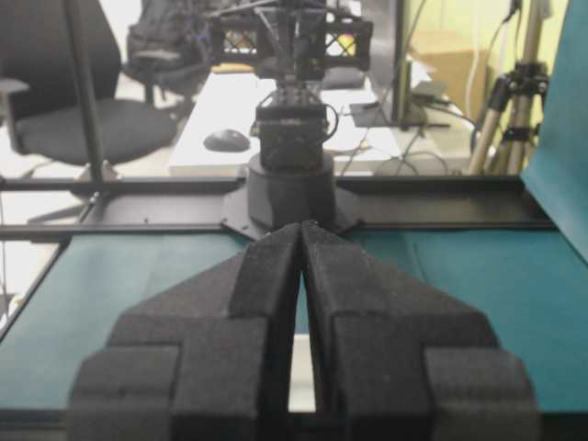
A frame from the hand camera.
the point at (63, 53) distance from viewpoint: 6.9 feet
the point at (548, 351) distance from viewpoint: 2.0 feet
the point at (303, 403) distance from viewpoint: 1.7 feet
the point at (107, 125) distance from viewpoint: 6.7 feet
